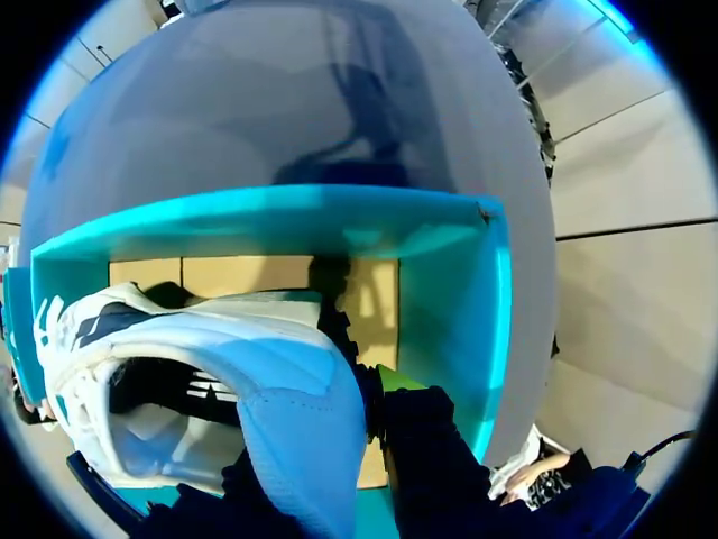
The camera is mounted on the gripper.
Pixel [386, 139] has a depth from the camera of 216 mm.
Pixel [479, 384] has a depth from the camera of 84 mm.
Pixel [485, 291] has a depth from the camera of 83 mm.
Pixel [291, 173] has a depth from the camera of 207 mm.
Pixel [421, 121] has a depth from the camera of 220 mm.
